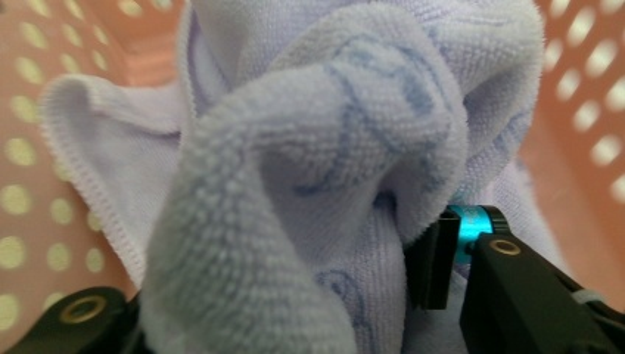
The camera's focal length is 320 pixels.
> how far apart the basket wall near 36,132 and point 484,96
Measure in m.
0.145
> Please tell me the depth of point 105,310 as seen from the camera. Measure in m.
0.061
> Estimate how far from the lens the basket wall near 36,132 is. Measure in m.
0.113
> Tell me the distance between the camera and point 134,22. Measure in m.
0.165
